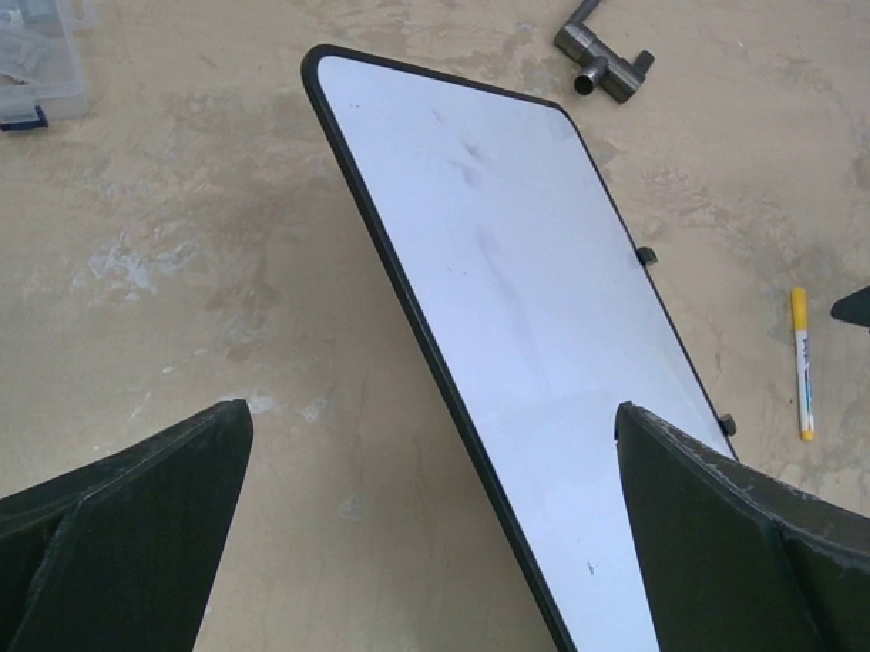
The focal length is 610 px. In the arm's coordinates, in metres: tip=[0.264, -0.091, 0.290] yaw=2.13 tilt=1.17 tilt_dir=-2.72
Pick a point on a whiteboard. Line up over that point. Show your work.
Whiteboard: pixel (534, 309)
Spot straight below the gripper: (315, 476)
Offset right in the image: about 0.094 m
Offset up in the image: about 0.080 m
Image right, in the arm's axes = (cos(yaw), sin(yaw)) = (cos(2.13), sin(2.13)) = (-0.531, 0.848)
Image up, in the arm's axes = (-sin(yaw), cos(yaw)) = (-0.848, -0.531)
Move = offset right * image right + offset up * image up = 0.094 * (-0.531, 0.848) + 0.080 * (-0.848, -0.531) = (-0.118, 0.037) m
New position = tip + move = (0.264, -0.091) + (-0.118, 0.037) = (0.146, -0.054) m
Distance to move = sqrt((-0.118)^2 + 0.037^2) = 0.124 m
Lined up to begin with (within 0.02 m)? 0.124 >= 0.02, so no
